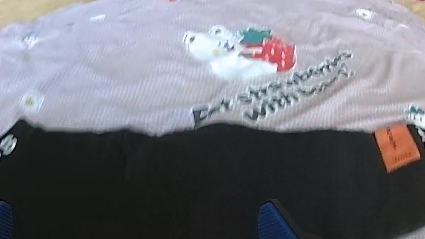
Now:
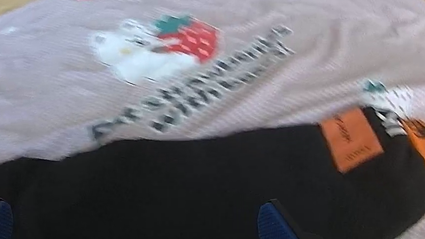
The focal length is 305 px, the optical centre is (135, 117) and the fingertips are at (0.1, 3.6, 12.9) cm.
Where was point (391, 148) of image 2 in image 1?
out of view
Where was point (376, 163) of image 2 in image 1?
[414, 167]
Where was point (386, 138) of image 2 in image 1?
[423, 148]
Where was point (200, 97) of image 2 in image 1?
[281, 99]
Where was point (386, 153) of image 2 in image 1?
[422, 160]
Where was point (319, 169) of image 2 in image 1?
[371, 166]
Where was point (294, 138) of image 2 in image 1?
[354, 140]
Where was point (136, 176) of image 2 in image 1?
[235, 153]
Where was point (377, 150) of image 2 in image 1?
[416, 157]
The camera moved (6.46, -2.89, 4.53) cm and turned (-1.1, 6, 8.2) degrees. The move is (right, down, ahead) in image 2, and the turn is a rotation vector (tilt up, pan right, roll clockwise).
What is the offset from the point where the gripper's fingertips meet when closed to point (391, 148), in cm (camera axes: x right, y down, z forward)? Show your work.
In image 1: out of view, so can't triangulate
Depth by eye ≈ 17.7 cm
Right of the camera ≈ 20.3 cm
Down from the camera ≈ 2.4 cm
From the fingertips = (right, down, depth) − fingertips = (20.3, 2.4, 17.7) − (0.1, 3.6, 12.9) = (20.2, -1.2, 4.8) cm
Would closing now pinch that exact spot? no
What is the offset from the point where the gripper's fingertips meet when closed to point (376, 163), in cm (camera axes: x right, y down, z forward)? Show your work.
In image 1: (414, 167)
Lens distortion: too large to triangulate
Depth by eye ≈ 18.0 cm
Right of the camera ≈ 18.7 cm
Down from the camera ≈ 3.6 cm
From the fingertips = (right, down, depth) − fingertips = (18.7, 3.6, 18.0) − (0.1, 3.6, 12.9) = (18.6, 0.0, 5.1) cm
Would closing now pinch that exact spot? no
